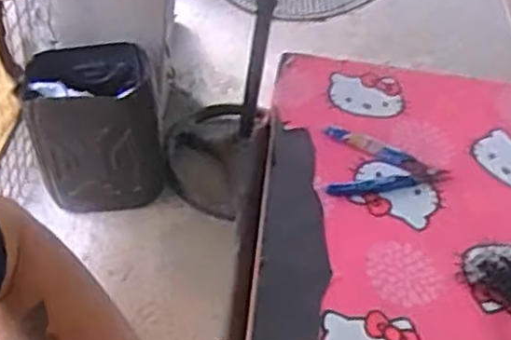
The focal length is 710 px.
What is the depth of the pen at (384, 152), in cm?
68.4
